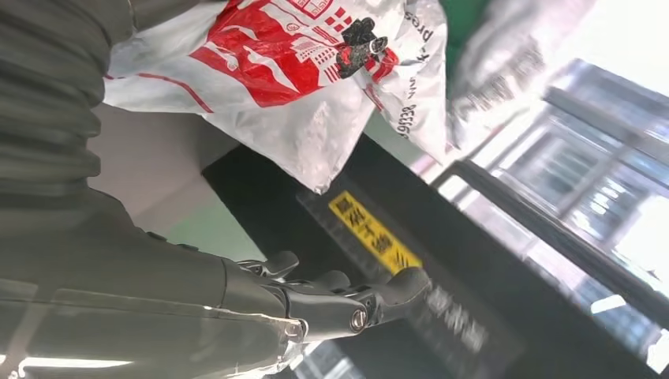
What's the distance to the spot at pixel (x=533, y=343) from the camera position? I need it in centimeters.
20.4
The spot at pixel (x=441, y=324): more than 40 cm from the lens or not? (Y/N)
N
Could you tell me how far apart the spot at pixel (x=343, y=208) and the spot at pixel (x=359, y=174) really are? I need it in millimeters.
32
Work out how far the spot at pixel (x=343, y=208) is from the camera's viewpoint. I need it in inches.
10.6
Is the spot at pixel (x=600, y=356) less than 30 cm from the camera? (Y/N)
Y
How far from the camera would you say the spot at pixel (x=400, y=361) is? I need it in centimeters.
21.8
